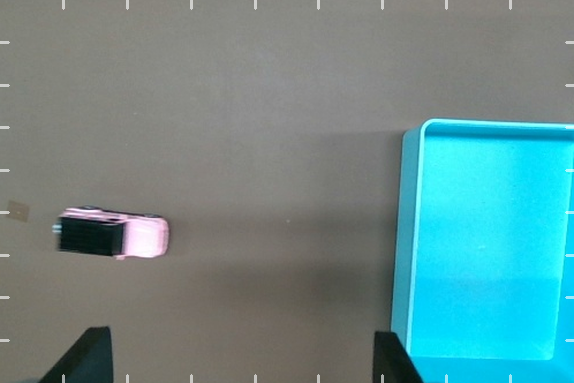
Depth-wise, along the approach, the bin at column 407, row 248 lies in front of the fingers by three hundred thirty-nine millimetres.
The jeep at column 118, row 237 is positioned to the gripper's left.
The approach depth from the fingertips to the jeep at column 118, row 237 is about three hundred forty-two millimetres.
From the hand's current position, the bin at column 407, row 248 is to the right.
